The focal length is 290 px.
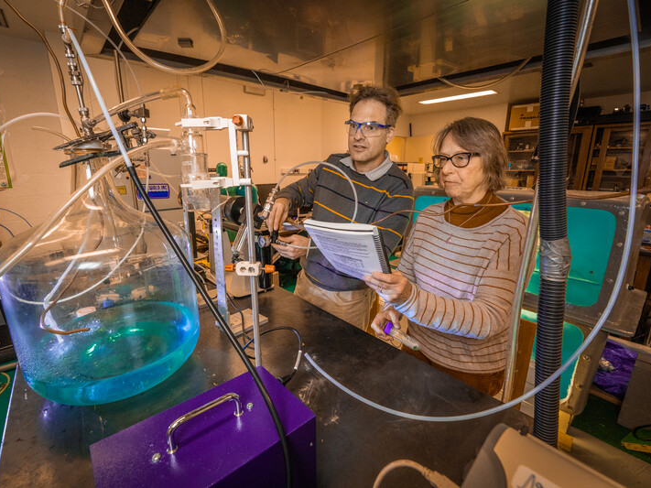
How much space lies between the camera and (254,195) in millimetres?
1586

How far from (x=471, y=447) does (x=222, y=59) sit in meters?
2.60

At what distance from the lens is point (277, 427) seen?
43cm

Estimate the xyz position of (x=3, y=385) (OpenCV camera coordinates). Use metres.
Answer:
(-2.04, 0.90, 1.76)

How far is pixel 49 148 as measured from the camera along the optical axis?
2.35 m

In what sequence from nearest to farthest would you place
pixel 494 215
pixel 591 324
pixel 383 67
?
pixel 494 215, pixel 591 324, pixel 383 67

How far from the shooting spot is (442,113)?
21.0ft

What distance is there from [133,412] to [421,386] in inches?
25.8

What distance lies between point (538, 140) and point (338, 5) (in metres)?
1.27

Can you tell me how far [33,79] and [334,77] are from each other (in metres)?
2.46

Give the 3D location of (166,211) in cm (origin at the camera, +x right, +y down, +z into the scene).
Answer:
(-145, -30, 260)

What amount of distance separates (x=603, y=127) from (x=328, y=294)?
18.7 ft

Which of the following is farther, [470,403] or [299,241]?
[299,241]

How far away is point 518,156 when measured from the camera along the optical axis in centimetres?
542

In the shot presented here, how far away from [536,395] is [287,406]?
0.40 meters

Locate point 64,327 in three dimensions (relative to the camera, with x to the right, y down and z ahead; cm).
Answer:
(-64, 20, 69)

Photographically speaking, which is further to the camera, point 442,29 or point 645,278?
point 645,278

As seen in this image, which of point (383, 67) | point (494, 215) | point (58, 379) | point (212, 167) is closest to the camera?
point (58, 379)

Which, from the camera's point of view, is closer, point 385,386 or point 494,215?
point 385,386

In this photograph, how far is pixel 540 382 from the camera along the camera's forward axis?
48 cm

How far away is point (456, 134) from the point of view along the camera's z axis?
3.62 ft

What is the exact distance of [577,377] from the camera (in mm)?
1564

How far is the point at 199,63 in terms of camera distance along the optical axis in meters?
2.28
